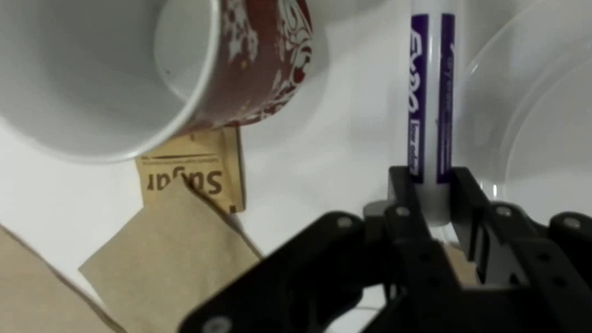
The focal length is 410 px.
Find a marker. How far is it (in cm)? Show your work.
Pixel: (433, 87)
Edges: (409, 85), (453, 86)
Size in the image = sqrt((453 - 409)**2 + (86 - 85)**2) = 44 px
Physical size ~ 1.7 cm
Depth = focal length * physical size / size in the image = 410 * 1.7 / 44 = 15.8 cm
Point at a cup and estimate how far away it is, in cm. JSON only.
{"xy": [253, 53], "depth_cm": 13.2}
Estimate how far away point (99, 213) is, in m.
0.248
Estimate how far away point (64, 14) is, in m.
0.155
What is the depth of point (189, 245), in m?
0.234
